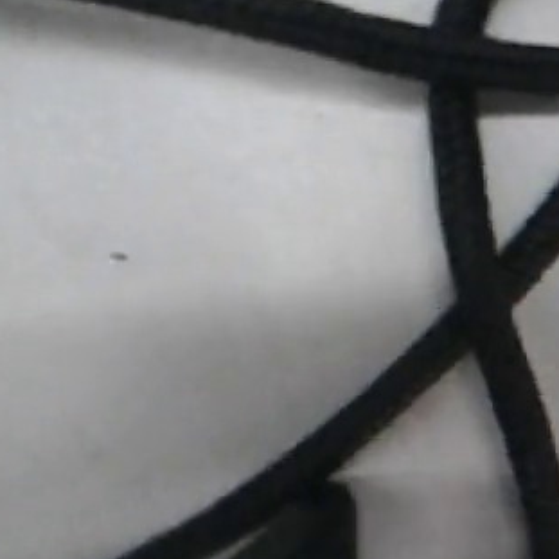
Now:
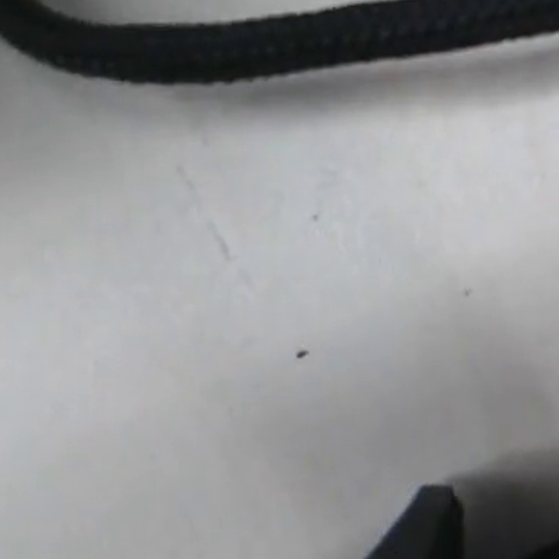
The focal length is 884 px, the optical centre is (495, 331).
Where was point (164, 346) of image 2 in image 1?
out of view
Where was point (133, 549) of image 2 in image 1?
out of view
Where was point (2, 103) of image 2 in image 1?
out of view
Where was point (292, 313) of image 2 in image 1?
out of view
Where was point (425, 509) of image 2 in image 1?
on the gripper
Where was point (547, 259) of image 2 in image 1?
out of view
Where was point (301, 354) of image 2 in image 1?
out of view
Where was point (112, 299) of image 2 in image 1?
out of view
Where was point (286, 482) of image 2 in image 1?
out of view
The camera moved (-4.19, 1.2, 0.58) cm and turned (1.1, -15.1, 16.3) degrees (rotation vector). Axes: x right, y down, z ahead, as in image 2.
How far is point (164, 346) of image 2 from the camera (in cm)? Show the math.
Match in image 1: out of view, so can't triangulate
Depth ≈ 13.1 cm
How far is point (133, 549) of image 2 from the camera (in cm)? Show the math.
Match in image 1: out of view, so can't triangulate
Depth ≈ 13.4 cm
